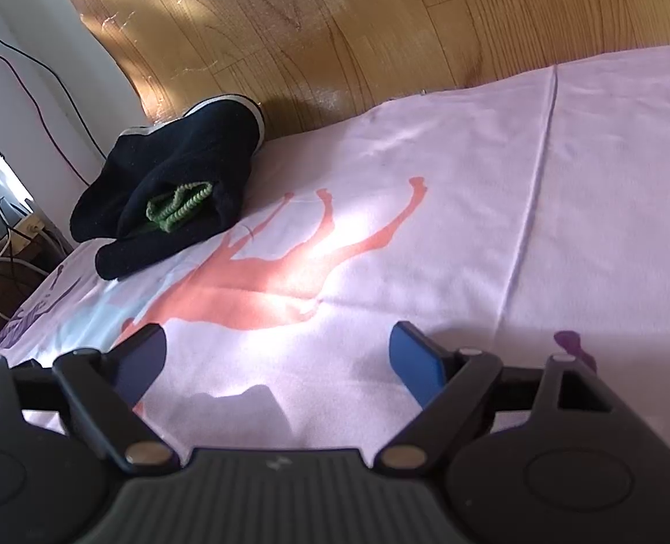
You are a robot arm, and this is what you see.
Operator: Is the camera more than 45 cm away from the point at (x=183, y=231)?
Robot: No
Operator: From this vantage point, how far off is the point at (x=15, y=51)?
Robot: Approx. 66.8 cm
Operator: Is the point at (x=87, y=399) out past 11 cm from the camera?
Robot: No
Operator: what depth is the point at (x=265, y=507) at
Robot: Approx. 5.0 cm
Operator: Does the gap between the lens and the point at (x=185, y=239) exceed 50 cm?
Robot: No
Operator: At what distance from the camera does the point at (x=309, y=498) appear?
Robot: Approx. 5.2 cm
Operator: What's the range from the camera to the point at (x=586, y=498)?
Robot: Approx. 4.9 cm
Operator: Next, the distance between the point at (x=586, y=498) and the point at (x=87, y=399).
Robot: Approx. 8.6 cm
